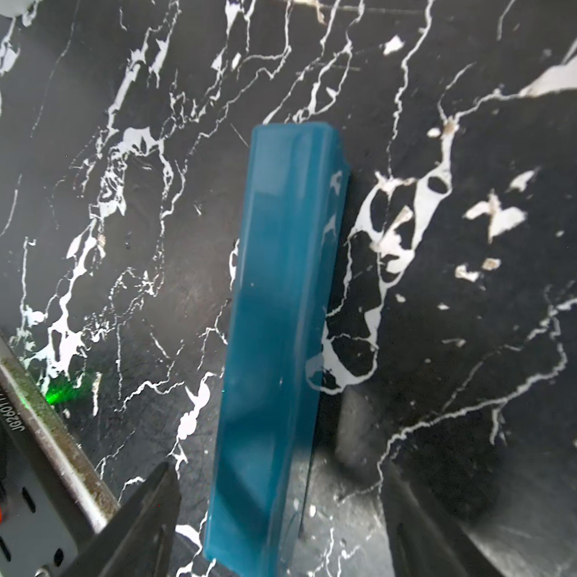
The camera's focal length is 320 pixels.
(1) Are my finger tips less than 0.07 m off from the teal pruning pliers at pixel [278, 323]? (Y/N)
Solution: Y
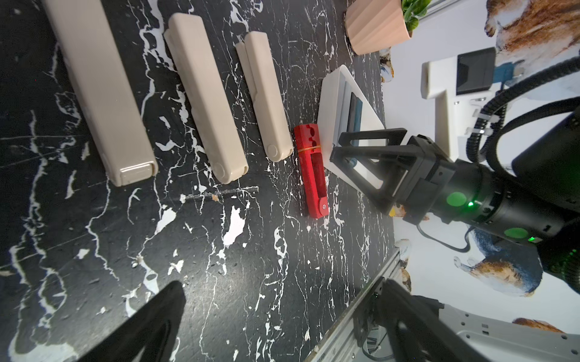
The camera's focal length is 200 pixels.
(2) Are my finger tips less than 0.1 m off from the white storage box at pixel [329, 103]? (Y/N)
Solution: N
